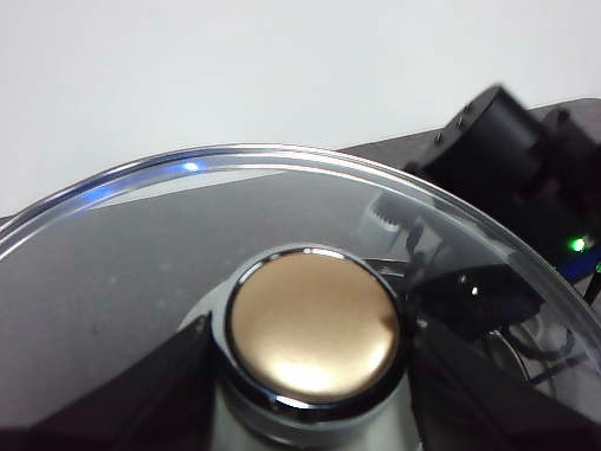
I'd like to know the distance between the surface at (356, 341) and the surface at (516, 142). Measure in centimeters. 20 cm
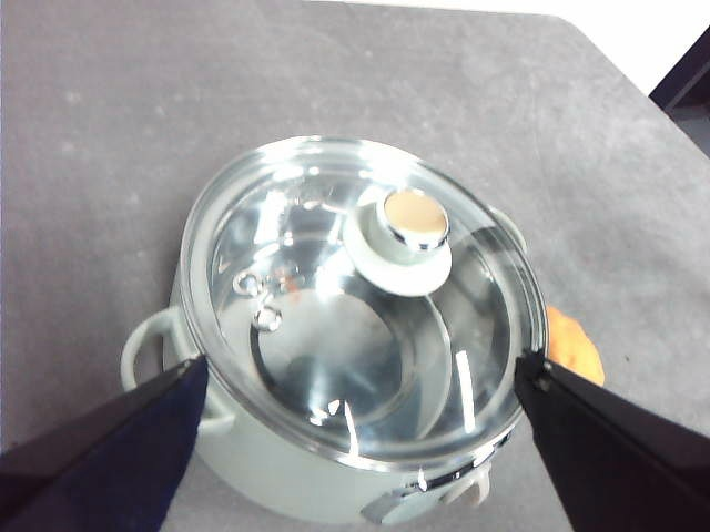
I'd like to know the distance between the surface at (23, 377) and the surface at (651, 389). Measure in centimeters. 57 cm
